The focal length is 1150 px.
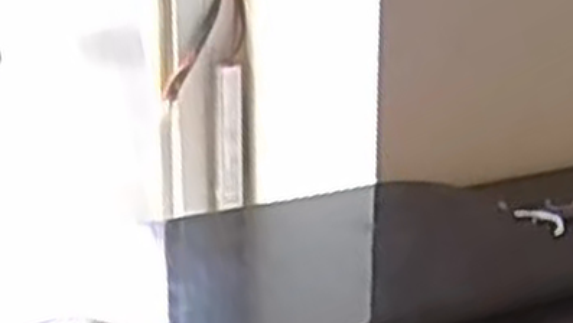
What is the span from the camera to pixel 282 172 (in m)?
0.87

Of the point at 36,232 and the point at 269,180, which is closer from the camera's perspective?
the point at 269,180

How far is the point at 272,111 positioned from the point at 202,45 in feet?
0.23

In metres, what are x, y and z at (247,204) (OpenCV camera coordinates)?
(-0.029, 0.033, 0.886)

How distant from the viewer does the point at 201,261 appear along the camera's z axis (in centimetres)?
91.0

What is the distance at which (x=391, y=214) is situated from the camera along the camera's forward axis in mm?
687

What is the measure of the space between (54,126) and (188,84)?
91.8 centimetres

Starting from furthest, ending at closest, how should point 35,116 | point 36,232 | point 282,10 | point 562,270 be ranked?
1. point 35,116
2. point 36,232
3. point 282,10
4. point 562,270

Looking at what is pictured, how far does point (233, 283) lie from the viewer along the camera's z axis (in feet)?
3.00

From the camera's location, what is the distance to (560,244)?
23.67 inches

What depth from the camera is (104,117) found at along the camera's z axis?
1.77 m

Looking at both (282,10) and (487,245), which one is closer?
(487,245)

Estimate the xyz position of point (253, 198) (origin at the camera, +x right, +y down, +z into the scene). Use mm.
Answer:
(-25, 28, 882)

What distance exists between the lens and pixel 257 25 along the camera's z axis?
843mm

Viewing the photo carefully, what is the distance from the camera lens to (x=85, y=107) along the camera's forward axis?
1768 millimetres

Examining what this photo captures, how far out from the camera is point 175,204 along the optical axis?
90.0cm

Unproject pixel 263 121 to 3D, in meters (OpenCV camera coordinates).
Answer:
(-0.017, -0.029, 0.859)

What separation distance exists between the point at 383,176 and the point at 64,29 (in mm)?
1157

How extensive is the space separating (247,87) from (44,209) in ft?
2.81

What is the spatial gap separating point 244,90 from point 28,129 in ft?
3.04

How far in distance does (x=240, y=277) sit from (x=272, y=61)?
0.18m

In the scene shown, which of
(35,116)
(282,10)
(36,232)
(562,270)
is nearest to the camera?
(562,270)
